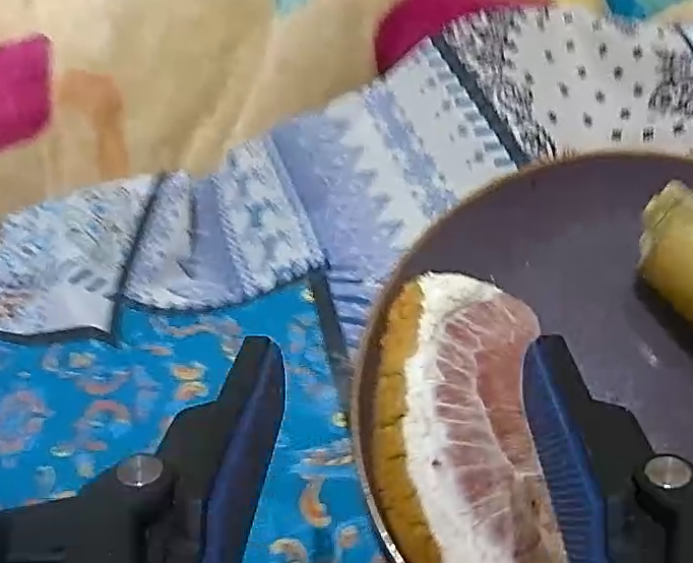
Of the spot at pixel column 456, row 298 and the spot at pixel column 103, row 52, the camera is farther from the spot at pixel column 103, row 52.
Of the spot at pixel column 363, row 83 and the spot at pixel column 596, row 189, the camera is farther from the spot at pixel column 363, row 83.
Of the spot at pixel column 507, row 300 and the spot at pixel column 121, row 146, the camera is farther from the spot at pixel column 121, row 146.
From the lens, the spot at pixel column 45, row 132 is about 36.3 centimeters away.
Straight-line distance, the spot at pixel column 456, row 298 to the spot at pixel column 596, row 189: 7.5 centimeters.
